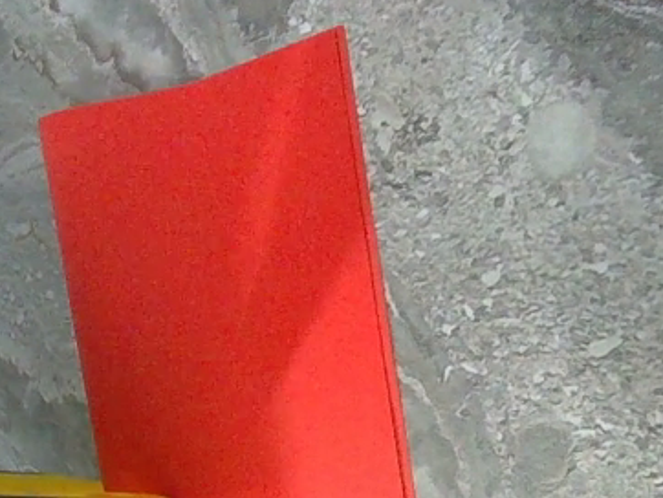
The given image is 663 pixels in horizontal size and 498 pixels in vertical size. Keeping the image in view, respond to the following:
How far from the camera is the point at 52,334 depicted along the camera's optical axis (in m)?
0.230

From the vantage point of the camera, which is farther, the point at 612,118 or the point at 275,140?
the point at 275,140

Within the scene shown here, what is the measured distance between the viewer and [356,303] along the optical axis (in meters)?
0.146

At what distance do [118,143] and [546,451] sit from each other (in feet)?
0.436

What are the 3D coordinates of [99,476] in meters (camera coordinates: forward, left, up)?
(0.222, 0.071, -0.070)

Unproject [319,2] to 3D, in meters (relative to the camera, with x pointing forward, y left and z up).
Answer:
(0.144, 0.002, 0.048)

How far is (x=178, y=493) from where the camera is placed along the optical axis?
0.187 metres

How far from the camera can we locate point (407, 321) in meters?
0.138

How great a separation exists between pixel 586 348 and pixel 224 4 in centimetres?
10.7

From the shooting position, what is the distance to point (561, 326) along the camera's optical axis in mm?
117

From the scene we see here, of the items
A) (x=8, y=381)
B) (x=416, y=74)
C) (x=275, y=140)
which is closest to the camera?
(x=416, y=74)

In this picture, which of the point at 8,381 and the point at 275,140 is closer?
the point at 275,140

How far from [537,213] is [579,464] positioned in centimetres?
4.4

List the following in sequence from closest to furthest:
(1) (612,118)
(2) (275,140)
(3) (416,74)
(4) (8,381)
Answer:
(1) (612,118)
(3) (416,74)
(2) (275,140)
(4) (8,381)

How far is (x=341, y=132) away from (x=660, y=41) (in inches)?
2.45

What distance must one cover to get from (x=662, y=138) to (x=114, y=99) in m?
0.139

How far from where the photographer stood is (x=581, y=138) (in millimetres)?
112

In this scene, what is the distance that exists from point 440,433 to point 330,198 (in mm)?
52

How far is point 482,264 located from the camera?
0.126m

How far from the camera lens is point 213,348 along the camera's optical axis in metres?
0.175

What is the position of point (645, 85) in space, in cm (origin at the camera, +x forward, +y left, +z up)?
(10.5, -4.7, 2.5)

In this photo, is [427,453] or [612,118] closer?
[612,118]

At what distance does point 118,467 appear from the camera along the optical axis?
0.206 metres
